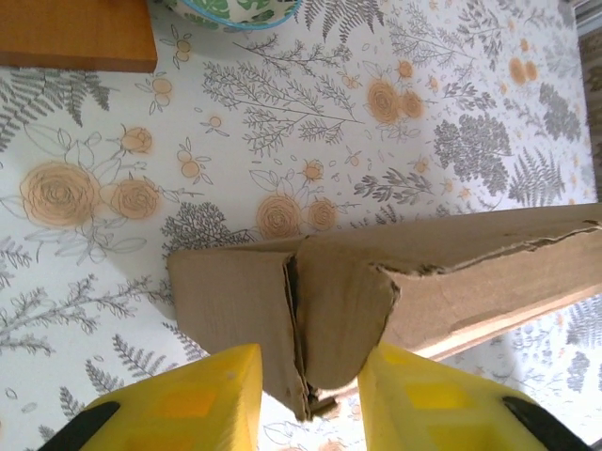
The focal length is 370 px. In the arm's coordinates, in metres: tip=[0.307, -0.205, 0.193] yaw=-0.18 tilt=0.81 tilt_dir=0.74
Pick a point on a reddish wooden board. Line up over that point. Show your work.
Reddish wooden board: pixel (88, 35)
Going straight down, the gripper lands at: (165, 316)
Offset right in the image ≈ -0.057 m
Offset up in the image ≈ 0.169 m
Image right, in the arm's axes = (cos(yaw), sin(yaw)) = (cos(-0.18), sin(-0.18)) = (0.984, -0.179)
Image up, in the arm's axes = (-sin(yaw), cos(yaw)) = (0.179, 0.984)
Move = offset right * image right + offset up * image up = -0.057 * (0.984, -0.179) + 0.169 * (0.179, 0.984) = (-0.026, 0.176) m
New position = tip + move = (0.307, -0.205) + (-0.026, 0.176) = (0.281, -0.029) m
Length of the move = sqrt((-0.026)^2 + 0.176^2) = 0.178 m
Already lined up (within 0.02 m)? 0.178 >= 0.02, so no
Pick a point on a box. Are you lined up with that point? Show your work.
Box: pixel (500, 284)
Going straight down, the gripper lands at: (165, 316)
Offset right in the image ≈ 0.102 m
Offset up in the image ≈ 0.018 m
Image right, in the arm's axes = (cos(yaw), sin(yaw)) = (cos(-0.18), sin(-0.18)) = (0.984, -0.179)
Image up, in the arm's axes = (-sin(yaw), cos(yaw)) = (0.179, 0.984)
Move = offset right * image right + offset up * image up = 0.102 * (0.984, -0.179) + 0.018 * (0.179, 0.984) = (0.104, -0.001) m
New position = tip + move = (0.307, -0.205) + (0.104, -0.001) = (0.411, -0.206) m
Length of the move = sqrt(0.104^2 + (-0.001)^2) = 0.104 m
Lined up (within 0.02 m)? 0.104 >= 0.02, so no
